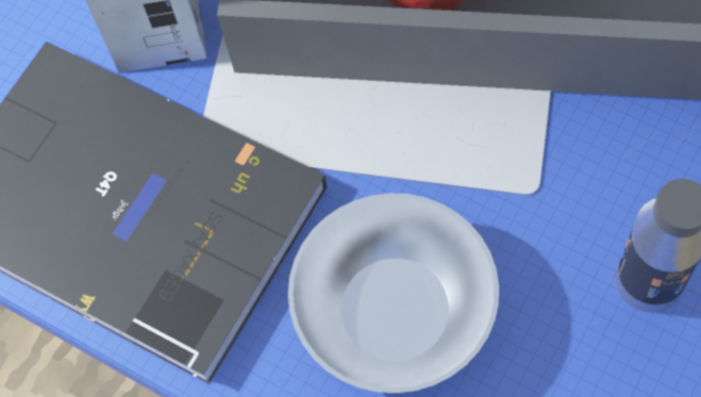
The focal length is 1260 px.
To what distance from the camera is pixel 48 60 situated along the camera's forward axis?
2.845ft

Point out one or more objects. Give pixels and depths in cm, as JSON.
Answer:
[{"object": "book", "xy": [126, 209], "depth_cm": 81.9}, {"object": "bowl", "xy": [394, 293], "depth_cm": 80.3}, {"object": "bottle", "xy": [665, 246], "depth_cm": 70.5}]

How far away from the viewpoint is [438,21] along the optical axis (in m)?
0.796

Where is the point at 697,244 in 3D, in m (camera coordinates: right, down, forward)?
(0.194, 0.026, 0.705)

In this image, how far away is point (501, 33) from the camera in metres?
0.794

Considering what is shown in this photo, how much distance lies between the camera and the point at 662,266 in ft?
2.362

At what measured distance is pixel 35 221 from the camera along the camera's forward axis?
2.687 feet

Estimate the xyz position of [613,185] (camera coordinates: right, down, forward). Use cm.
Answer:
(17.3, -0.8, 82.8)

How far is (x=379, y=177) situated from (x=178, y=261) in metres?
0.144

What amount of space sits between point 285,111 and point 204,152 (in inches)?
2.61

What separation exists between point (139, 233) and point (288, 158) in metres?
0.108

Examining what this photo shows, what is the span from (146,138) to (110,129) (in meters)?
0.026

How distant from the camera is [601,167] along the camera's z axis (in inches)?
32.81

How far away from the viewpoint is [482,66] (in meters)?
0.834

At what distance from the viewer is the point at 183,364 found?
0.775 m
